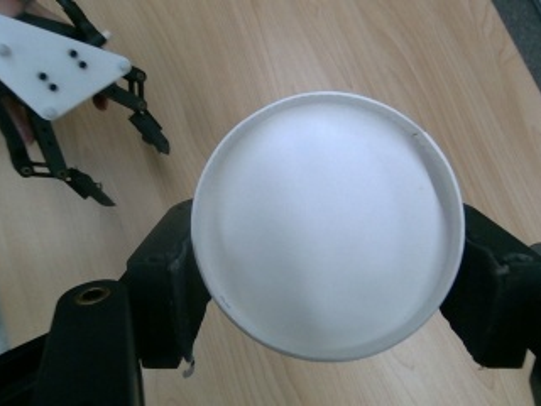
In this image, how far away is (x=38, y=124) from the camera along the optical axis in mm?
262

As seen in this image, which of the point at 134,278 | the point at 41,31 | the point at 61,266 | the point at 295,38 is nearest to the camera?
the point at 134,278

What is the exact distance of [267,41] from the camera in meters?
0.40

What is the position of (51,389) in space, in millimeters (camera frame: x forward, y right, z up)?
(50, -29, -25)

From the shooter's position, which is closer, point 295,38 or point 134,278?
point 134,278

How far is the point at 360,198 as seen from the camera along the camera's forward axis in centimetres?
8.1

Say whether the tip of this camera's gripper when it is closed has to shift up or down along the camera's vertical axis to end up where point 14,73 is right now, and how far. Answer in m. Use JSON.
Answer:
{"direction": "up", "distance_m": 0.078}

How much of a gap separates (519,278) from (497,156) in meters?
0.37

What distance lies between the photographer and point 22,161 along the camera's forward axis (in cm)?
26.4

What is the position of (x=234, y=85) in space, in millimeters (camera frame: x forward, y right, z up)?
(395, -38, 126)

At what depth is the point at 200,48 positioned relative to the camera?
0.40 m

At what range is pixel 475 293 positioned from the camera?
73mm

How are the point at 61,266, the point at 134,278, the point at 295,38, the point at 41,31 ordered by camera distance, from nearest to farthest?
the point at 134,278 < the point at 41,31 < the point at 61,266 < the point at 295,38

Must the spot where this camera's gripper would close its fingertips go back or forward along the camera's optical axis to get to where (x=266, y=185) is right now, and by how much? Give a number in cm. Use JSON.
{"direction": "back", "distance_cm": 2.8}

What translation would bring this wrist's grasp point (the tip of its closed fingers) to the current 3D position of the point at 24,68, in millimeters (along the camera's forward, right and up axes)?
(99, -152, 82)

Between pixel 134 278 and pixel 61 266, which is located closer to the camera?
pixel 134 278

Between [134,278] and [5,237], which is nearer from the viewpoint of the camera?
[134,278]

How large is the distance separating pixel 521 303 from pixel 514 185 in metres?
0.36

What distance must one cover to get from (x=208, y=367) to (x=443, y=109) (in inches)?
13.96

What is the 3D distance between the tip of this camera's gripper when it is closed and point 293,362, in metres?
0.28

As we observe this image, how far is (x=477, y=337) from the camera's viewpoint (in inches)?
2.88

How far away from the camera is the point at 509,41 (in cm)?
39.0

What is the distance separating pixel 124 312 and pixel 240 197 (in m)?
0.03

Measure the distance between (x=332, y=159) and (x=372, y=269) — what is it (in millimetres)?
26

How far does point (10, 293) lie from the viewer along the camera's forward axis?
372 mm

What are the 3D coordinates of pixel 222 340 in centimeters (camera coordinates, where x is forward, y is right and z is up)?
(35.5, -4.5, -13.2)

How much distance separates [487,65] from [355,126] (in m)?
0.40
